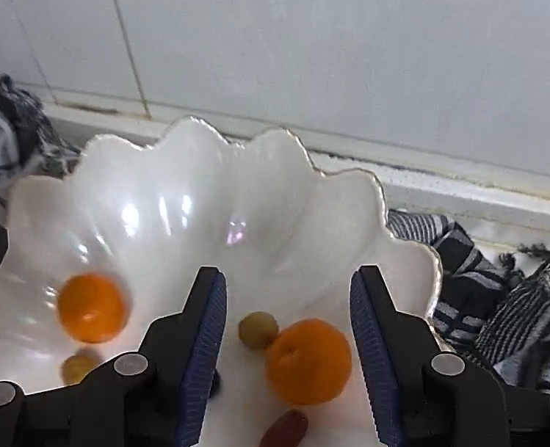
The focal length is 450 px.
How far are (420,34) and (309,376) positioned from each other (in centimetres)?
18.6

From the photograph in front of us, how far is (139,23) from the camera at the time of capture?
0.872 ft

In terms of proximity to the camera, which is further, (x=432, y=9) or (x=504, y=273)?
(x=504, y=273)

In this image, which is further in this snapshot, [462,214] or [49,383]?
[462,214]

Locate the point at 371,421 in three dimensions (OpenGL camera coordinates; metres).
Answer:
(0.049, -0.104, -0.216)

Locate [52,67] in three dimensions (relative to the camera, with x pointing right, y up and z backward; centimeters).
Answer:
(-18.7, 12.4, -32.7)

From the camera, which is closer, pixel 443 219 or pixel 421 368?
pixel 421 368

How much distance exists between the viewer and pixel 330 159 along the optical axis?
30.3 centimetres

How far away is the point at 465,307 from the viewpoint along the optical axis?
0.834 ft

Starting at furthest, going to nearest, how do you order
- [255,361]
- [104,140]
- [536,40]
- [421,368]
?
1. [104,140]
2. [255,361]
3. [536,40]
4. [421,368]

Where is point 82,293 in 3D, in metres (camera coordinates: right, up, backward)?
(-0.114, -0.044, -0.251)

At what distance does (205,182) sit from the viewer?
0.296 metres

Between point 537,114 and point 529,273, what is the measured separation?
11.2 cm

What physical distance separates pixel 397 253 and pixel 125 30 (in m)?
0.225

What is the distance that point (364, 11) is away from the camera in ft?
0.701

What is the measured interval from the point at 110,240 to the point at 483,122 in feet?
0.824

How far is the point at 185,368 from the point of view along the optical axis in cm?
8.4

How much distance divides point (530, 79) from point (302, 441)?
23.1 centimetres

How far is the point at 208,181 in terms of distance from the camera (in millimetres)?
296

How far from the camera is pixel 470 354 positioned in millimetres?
238

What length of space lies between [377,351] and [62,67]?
13.29 inches

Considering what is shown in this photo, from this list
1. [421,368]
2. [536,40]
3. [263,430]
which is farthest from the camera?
[263,430]

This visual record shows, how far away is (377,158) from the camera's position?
296mm
